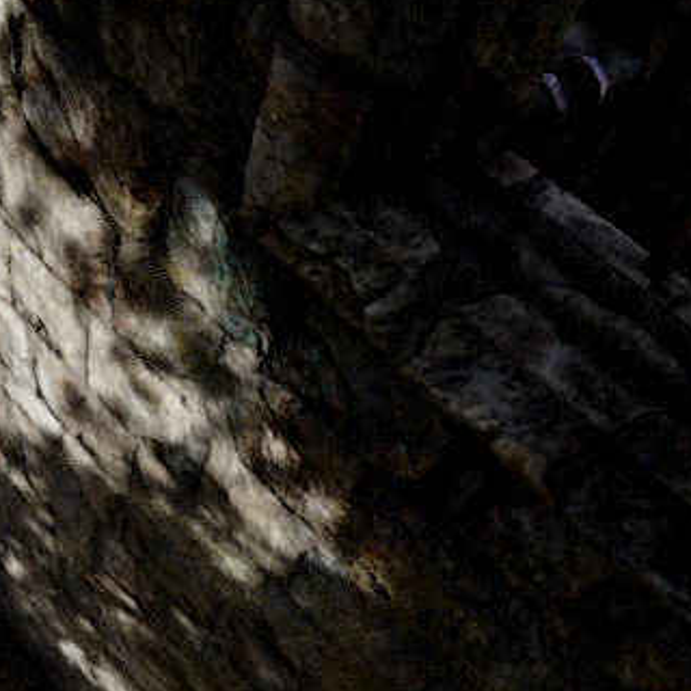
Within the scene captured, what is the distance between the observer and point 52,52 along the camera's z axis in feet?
5.64

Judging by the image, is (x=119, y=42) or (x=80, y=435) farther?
(x=80, y=435)

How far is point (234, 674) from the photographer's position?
2.85m

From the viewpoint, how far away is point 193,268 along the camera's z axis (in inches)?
68.1

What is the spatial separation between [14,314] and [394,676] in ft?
6.06

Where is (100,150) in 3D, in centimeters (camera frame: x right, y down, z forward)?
(-61, -50, 178)

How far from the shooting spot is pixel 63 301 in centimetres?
232

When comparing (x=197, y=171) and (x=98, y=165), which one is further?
(x=98, y=165)

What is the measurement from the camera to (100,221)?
1.94 metres

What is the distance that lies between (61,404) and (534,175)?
2.12m

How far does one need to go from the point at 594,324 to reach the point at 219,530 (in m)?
1.58

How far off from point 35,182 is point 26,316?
665 millimetres

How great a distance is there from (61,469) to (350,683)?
1622 mm

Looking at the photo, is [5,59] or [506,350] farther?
[5,59]

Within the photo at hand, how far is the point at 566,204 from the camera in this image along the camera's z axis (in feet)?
4.17

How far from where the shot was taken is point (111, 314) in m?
2.14

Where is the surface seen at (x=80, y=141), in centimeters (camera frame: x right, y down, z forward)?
(-67, -53, 182)

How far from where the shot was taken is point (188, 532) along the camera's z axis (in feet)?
8.26

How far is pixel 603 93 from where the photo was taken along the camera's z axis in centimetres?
403

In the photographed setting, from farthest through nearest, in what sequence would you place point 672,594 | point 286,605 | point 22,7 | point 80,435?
point 80,435, point 286,605, point 22,7, point 672,594

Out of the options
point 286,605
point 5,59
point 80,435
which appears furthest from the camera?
point 80,435

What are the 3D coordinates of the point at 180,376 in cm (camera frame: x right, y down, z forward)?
(-47, 9, 204)

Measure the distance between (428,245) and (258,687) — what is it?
7.24ft
